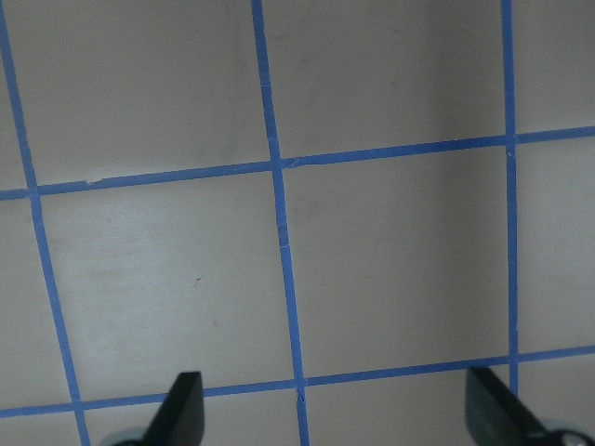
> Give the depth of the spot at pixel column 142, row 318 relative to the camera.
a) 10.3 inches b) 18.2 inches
b
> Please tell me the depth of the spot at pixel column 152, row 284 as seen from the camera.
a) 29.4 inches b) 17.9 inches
b
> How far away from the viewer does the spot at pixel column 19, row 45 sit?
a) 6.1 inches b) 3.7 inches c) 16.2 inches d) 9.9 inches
c
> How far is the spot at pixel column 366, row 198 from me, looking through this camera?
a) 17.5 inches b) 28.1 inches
a
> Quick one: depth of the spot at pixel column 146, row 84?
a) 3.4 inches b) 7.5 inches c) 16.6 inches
c
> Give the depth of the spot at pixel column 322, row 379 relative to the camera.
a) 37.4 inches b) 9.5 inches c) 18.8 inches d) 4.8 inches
c
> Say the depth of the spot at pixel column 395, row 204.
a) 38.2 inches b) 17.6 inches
b
